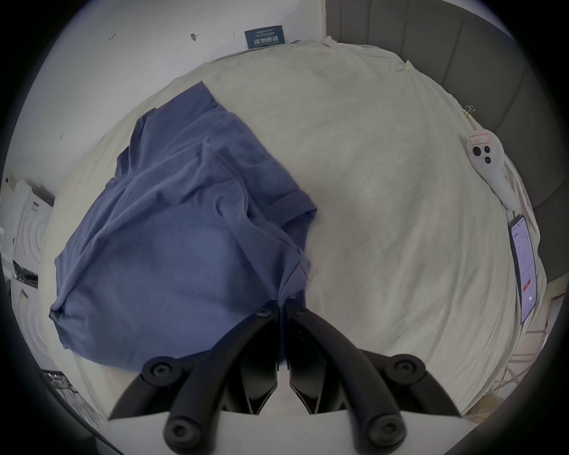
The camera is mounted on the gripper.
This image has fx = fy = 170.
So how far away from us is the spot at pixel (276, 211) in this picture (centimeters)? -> 12.7 cm
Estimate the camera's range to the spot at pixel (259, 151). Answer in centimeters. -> 15.1 cm
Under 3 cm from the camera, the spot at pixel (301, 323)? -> Nope
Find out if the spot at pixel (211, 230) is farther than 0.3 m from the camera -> Nope
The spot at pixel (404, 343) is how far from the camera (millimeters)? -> 88 mm
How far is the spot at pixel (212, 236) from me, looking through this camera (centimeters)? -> 13.7 cm
